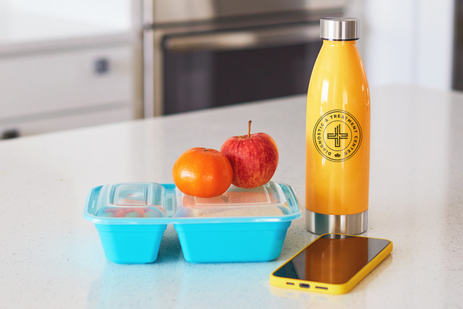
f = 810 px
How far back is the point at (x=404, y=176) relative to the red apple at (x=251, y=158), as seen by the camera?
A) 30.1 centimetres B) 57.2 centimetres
A

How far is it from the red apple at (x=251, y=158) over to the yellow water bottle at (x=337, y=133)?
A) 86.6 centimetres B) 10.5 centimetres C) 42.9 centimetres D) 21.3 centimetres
B

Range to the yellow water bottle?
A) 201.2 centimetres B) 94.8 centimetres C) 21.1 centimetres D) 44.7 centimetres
B

